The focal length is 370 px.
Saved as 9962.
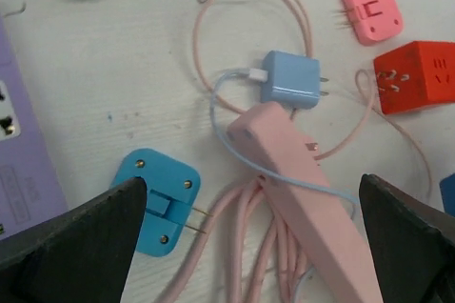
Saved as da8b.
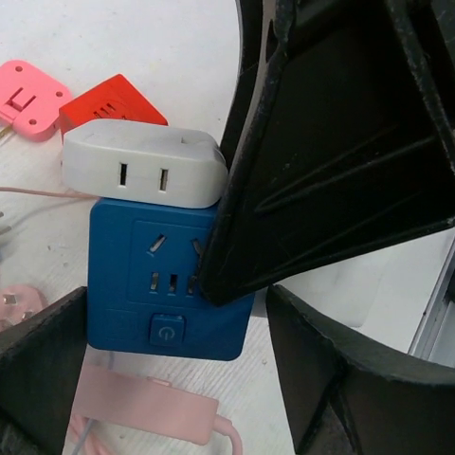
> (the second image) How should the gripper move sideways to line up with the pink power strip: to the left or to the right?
left
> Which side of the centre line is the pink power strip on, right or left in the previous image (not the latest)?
right
